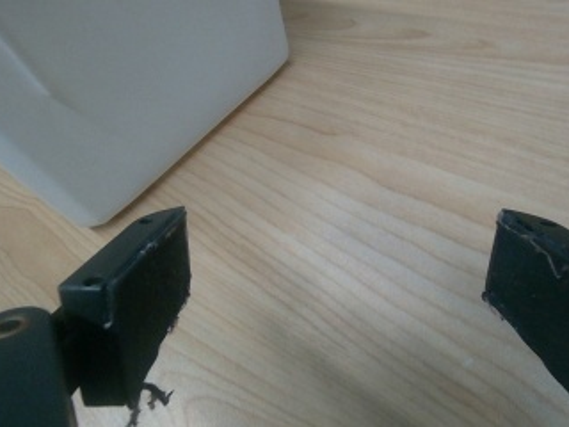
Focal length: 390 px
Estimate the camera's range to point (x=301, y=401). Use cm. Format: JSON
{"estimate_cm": 12.3}

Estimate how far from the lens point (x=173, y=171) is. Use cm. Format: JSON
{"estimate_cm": 20.5}

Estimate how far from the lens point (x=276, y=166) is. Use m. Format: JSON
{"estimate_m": 0.189}

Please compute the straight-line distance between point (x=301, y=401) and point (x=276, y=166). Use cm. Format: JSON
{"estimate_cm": 10.7}

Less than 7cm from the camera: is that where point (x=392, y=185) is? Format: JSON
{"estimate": false}

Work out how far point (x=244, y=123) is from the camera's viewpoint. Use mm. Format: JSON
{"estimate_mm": 216}

